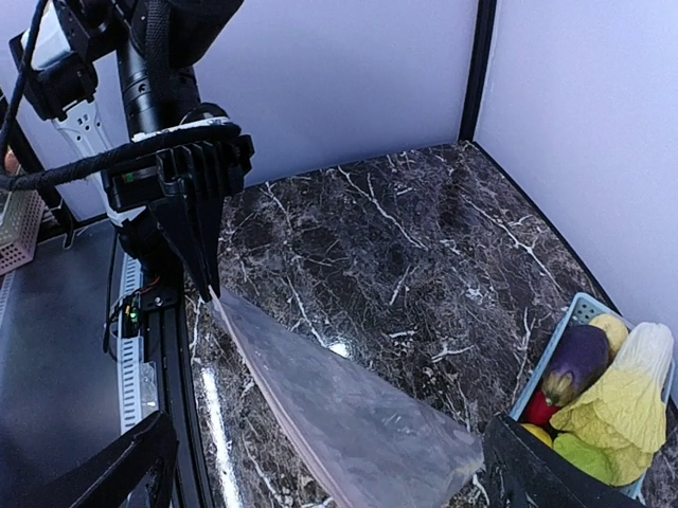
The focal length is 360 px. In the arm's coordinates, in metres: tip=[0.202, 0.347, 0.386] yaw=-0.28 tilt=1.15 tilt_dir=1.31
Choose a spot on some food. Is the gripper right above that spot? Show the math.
Food: pixel (580, 359)
Going straight down, the gripper lands at: (343, 494)
Offset right in the picture ≈ 0.271 m
Offset up in the picture ≈ 0.103 m
Picture right, in the arm's axes = (cos(yaw), sin(yaw)) = (cos(-0.28), sin(-0.28)) = (0.961, -0.276)
Picture up, in the arm's axes = (-sin(yaw), cos(yaw)) = (0.276, 0.961)
Move = offset right × picture right + offset up × picture up = 0.271 × (0.961, -0.276) + 0.103 × (0.276, 0.961) = (0.289, 0.024) m
Target = tip + move = (0.202, 0.347) + (0.289, 0.024) = (0.491, 0.371) m
Distance to move = √(0.289² + 0.024²) = 0.290 m
Lined up (within 0.02 m)? 0.290 ≥ 0.02, so no
